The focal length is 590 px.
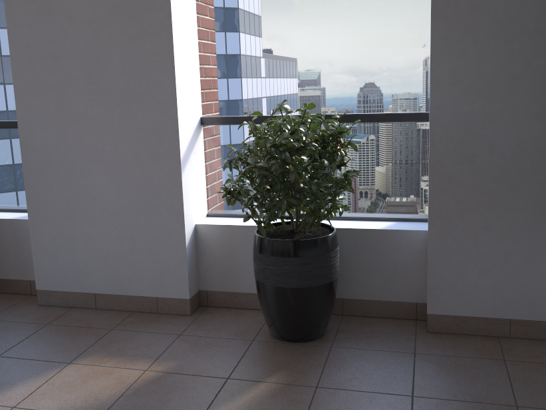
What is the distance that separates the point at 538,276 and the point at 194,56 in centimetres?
216

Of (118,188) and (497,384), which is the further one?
(118,188)

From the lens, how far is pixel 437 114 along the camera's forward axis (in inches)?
111

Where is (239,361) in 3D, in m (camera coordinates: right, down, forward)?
(-0.16, 0.74, 2.80)

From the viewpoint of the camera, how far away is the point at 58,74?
10.7 feet

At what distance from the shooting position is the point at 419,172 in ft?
10.6

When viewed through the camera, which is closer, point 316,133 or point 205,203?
point 316,133

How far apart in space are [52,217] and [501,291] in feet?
8.21

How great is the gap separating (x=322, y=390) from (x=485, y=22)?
5.88ft

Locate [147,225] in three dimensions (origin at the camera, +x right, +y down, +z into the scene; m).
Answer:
(-0.71, 0.11, 3.32)

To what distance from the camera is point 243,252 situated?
3370 millimetres

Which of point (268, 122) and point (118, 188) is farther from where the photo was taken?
point (118, 188)

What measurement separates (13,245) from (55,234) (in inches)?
18.3

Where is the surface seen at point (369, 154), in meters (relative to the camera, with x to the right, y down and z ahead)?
(0.54, -0.28, 3.27)

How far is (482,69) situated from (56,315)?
267 centimetres

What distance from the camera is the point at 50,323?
11.0ft

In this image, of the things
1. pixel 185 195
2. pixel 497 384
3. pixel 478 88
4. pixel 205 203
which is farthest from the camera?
pixel 205 203

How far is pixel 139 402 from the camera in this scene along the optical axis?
2.47 meters

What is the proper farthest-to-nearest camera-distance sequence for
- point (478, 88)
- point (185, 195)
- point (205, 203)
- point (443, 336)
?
point (205, 203) > point (185, 195) > point (443, 336) > point (478, 88)

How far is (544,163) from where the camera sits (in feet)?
8.97

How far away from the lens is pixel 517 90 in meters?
2.70

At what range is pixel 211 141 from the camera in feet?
11.5

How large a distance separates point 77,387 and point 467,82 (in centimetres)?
224
